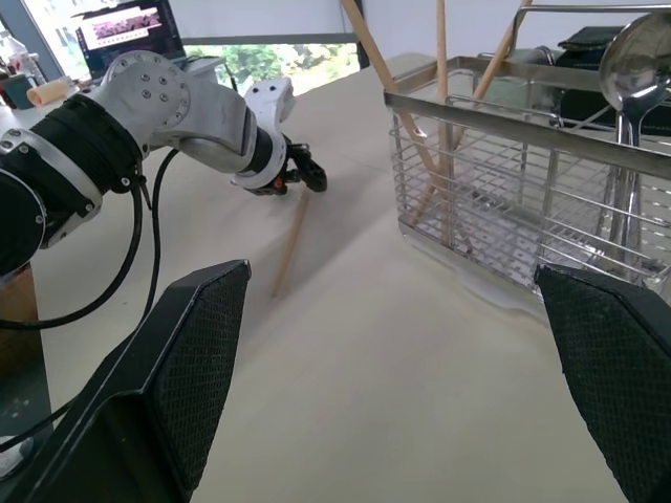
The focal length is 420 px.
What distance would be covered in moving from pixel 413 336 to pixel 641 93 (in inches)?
7.80

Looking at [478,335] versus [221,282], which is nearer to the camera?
[221,282]

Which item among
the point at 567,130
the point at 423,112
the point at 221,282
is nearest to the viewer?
the point at 221,282

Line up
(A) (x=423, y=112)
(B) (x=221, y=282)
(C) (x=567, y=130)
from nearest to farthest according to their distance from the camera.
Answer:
1. (B) (x=221, y=282)
2. (C) (x=567, y=130)
3. (A) (x=423, y=112)

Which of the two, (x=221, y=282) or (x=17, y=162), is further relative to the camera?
(x=17, y=162)

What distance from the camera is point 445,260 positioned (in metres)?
0.352

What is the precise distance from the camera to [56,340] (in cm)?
36.4

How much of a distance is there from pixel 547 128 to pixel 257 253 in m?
0.280

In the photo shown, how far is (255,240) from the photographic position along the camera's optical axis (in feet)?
1.396

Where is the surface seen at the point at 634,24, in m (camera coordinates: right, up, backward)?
(0.160, 0.119, -0.215)

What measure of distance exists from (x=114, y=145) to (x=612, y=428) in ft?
0.941

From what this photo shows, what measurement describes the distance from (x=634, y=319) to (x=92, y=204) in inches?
11.19

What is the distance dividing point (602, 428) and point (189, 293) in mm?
80

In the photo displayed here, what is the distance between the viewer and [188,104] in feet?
0.978

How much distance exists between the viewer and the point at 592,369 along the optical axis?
0.257ft

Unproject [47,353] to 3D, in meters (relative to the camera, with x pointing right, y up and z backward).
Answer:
(-0.244, -0.089, -0.354)

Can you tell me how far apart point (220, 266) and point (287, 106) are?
0.378 m

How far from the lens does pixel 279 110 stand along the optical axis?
1.364 feet

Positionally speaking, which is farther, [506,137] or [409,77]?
[409,77]

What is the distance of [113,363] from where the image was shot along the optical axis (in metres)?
0.062

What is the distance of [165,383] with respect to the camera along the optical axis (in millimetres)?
60

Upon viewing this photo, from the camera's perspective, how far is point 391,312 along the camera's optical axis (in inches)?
12.51

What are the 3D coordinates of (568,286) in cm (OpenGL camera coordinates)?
(5.1, -0.8, -8.8)
